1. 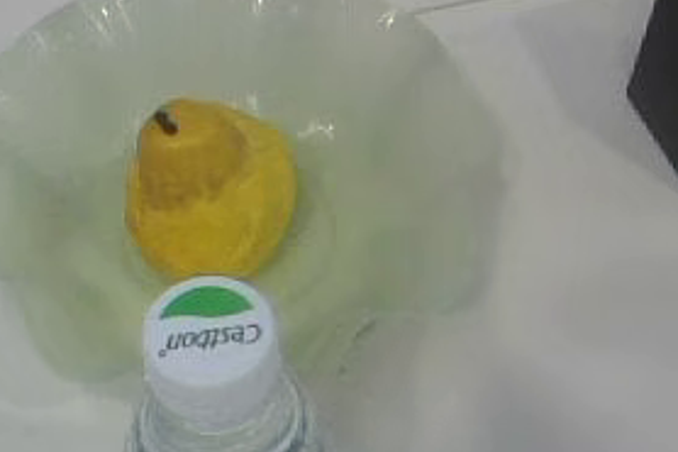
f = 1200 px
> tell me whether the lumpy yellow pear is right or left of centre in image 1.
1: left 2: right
1
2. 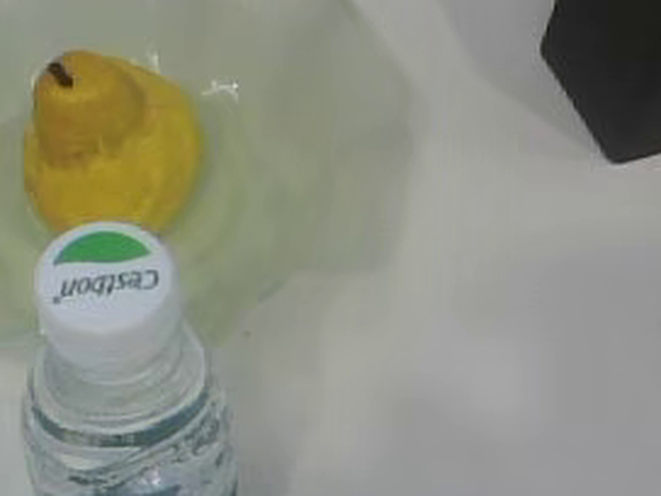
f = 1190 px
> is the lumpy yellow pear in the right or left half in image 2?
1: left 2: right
1
